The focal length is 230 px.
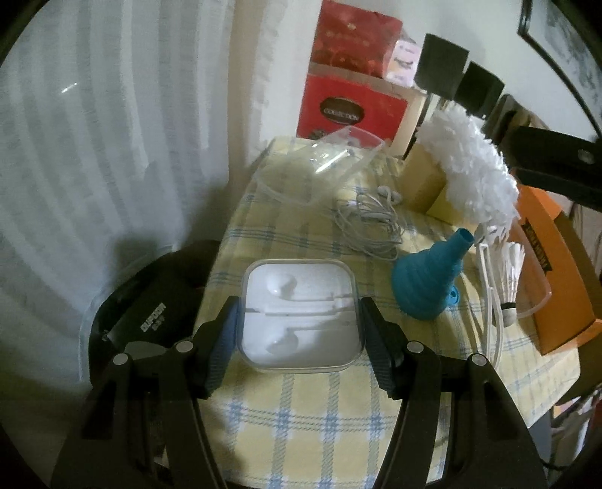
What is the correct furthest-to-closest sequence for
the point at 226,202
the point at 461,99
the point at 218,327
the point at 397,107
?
the point at 461,99 > the point at 397,107 > the point at 226,202 > the point at 218,327

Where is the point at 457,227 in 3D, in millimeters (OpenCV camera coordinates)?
(205, -20, 252)

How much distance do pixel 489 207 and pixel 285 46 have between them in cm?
31.9

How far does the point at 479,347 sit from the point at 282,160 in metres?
0.302

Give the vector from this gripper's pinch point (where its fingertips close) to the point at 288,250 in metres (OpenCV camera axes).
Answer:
(-0.008, -0.029, 0.060)

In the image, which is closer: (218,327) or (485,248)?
(218,327)

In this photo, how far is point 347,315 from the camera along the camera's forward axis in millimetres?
108

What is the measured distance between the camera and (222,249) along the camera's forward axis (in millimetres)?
183

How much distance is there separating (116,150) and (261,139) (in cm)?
20.1

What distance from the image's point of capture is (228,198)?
39.1cm

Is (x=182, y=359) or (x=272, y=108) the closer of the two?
(x=182, y=359)

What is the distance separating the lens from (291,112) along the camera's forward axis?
420mm

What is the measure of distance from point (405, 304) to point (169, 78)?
13.22 inches

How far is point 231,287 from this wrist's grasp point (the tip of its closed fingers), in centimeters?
5.8

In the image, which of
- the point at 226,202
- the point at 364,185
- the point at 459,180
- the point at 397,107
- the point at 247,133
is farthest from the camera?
the point at 397,107

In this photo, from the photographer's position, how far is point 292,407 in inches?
4.52

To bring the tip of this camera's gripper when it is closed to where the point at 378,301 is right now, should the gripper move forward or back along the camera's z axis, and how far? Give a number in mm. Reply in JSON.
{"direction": "forward", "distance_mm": 41}

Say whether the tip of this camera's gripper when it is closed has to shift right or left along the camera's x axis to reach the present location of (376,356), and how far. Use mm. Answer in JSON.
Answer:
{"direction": "right", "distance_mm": 32}

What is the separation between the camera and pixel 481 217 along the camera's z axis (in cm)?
15.4

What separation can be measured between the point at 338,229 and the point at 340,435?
0.170 metres

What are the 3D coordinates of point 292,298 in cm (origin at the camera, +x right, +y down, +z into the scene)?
(-0.3, 2.8, 11.4)

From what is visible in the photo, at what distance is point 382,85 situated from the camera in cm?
50.9

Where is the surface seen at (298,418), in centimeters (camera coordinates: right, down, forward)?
(0.0, 10.5, 11.0)

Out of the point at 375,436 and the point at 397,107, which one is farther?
the point at 397,107

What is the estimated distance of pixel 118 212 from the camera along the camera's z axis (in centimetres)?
24.7

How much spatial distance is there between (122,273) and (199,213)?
17.1 cm

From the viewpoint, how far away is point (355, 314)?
10.9 centimetres
